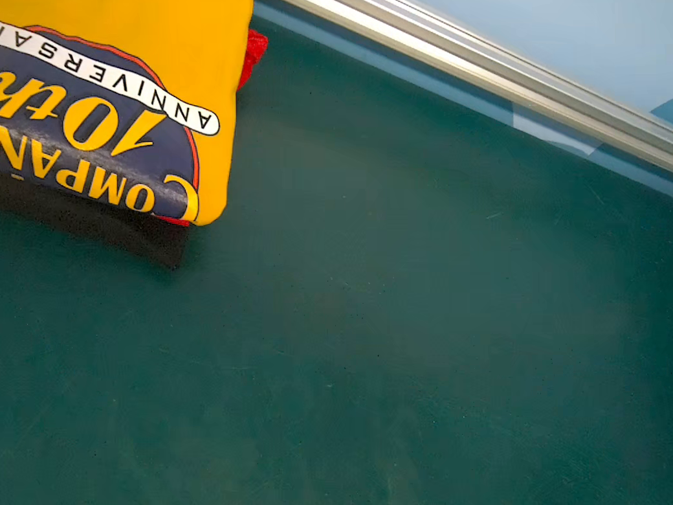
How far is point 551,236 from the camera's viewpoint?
51.7 cm

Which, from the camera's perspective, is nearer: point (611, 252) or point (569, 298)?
point (569, 298)

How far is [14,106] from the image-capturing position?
0.233 meters

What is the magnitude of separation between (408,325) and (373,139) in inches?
7.23

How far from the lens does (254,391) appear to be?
31.0cm

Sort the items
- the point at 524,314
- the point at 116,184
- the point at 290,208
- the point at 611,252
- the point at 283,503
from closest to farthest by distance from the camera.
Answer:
the point at 116,184 → the point at 283,503 → the point at 290,208 → the point at 524,314 → the point at 611,252

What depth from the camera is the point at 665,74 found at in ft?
1.656

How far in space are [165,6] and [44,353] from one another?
231 millimetres

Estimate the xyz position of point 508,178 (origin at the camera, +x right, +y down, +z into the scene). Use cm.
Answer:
(19.3, -7.6, 52.4)

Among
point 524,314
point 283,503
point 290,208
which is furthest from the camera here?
point 524,314

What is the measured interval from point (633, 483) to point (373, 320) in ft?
0.988

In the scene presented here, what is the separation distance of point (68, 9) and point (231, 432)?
277 millimetres

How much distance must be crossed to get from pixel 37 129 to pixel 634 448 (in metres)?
0.566

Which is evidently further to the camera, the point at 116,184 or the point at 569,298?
the point at 569,298

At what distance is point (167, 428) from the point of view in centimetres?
27.5

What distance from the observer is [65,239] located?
0.963 ft

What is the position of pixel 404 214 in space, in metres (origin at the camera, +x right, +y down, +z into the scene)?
(0.064, -0.032, 0.438)

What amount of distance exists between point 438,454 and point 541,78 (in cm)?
35.6

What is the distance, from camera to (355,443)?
1.070 ft

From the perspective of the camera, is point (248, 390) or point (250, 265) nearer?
point (248, 390)

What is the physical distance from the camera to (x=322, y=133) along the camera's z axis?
433 mm

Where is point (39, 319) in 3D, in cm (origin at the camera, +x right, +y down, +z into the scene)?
(-19.6, 4.1, 26.7)

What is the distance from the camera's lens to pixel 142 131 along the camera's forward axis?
266 mm
